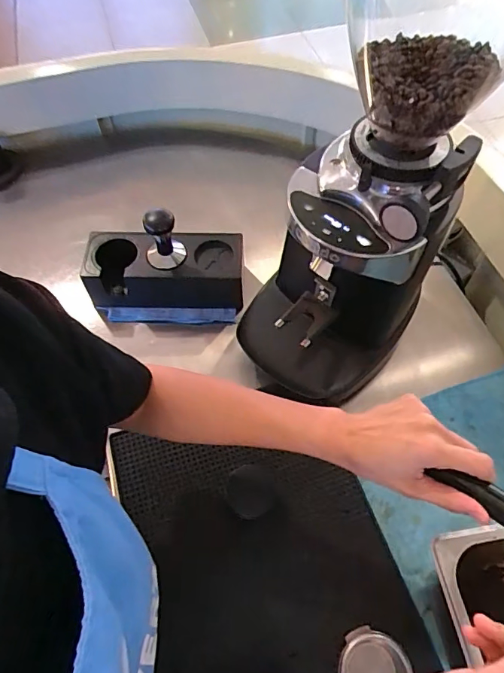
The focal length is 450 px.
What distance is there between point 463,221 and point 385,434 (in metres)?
0.51

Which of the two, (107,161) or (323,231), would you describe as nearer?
(323,231)

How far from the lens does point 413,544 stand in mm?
550

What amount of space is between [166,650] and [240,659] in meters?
0.08

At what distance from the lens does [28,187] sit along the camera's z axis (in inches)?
35.67

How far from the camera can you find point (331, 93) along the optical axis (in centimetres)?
79.3

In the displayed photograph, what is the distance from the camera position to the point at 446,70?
0.40 metres

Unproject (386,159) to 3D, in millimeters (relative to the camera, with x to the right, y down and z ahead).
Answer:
(135, -178, 455)

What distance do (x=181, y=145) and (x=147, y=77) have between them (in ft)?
0.42

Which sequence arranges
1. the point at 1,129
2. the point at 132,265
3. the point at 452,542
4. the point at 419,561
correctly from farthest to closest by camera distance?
the point at 1,129 → the point at 132,265 → the point at 419,561 → the point at 452,542

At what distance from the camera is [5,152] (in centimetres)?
88.2

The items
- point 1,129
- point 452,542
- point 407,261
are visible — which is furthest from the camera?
point 1,129

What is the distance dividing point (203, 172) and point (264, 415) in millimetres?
609

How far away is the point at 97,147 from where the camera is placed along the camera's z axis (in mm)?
924

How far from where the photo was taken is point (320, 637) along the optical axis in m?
0.50

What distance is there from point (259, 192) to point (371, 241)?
47.4 centimetres

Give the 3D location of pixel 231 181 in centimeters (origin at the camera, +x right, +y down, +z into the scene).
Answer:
(-4.1, -30.6, 89.1)

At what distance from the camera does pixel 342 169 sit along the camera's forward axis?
1.653 feet

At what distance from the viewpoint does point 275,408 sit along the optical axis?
445 mm

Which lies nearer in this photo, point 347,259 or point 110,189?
point 347,259

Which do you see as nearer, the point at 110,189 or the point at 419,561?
the point at 419,561

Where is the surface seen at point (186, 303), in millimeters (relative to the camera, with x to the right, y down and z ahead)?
(-102, -51, 707)

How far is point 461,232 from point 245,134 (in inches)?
18.37
